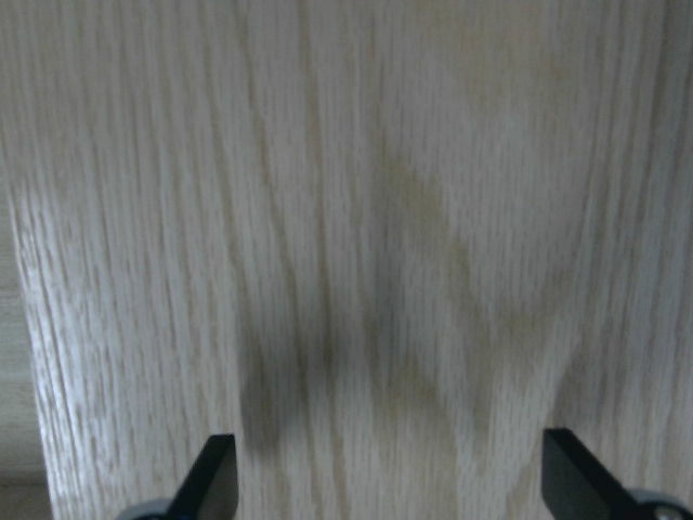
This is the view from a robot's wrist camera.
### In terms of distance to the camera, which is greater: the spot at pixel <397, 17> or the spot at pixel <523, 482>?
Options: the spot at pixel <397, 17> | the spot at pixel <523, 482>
the spot at pixel <523, 482>

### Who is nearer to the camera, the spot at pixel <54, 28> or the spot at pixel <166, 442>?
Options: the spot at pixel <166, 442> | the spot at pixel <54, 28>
the spot at pixel <54, 28>

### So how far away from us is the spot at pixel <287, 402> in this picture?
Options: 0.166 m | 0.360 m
0.166 m

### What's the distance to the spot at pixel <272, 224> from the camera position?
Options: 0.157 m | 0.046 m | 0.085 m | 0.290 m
0.157 m

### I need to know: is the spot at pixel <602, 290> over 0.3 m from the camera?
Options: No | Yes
No

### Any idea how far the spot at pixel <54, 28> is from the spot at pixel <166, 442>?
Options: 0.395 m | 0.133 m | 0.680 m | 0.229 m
0.133 m

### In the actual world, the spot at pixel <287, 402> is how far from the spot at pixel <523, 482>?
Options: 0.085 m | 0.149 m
0.085 m

